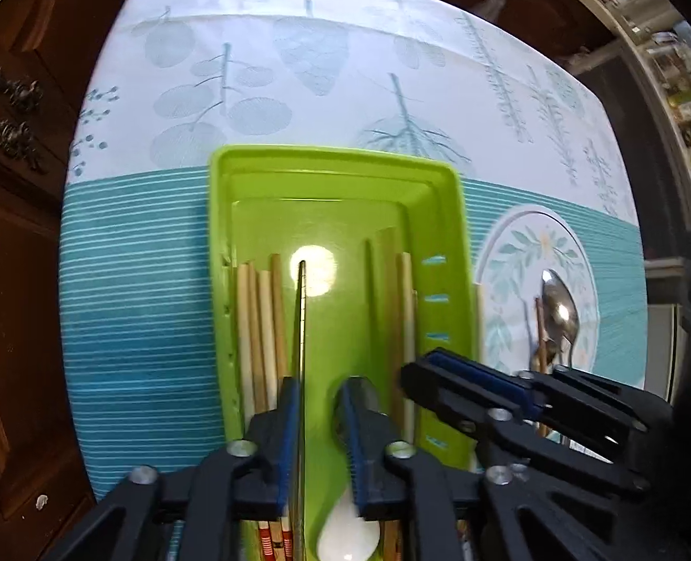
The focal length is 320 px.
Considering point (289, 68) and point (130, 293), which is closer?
point (130, 293)

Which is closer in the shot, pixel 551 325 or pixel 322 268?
pixel 322 268

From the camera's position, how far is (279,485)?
0.212 feet

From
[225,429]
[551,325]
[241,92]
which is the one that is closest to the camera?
[225,429]

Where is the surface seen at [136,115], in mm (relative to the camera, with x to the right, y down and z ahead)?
(-121, -103, 145)

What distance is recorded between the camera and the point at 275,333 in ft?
0.51

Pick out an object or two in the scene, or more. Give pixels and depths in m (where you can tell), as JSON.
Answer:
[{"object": "floral plate", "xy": [522, 245], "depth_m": 0.228}, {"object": "thin metal stick", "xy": [301, 371]}, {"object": "white spoon", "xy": [349, 544], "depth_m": 0.144}, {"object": "metal spoon", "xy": [560, 308], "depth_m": 0.229}, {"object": "green utensil tray", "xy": [338, 182], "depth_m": 0.155}]

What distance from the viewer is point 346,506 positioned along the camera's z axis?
0.15m

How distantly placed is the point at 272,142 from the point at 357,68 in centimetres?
9.2

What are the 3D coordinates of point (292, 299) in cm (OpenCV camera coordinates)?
(-2.7, 1.0, 16.3)

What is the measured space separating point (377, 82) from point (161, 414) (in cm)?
25.0

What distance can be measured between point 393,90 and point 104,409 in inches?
10.73

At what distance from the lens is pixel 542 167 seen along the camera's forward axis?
0.828 feet

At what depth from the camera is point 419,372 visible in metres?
0.12

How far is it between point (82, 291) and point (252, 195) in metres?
0.11

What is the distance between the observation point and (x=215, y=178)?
11.4cm

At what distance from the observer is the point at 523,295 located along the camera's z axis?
223mm

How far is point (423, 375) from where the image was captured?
12.4 cm
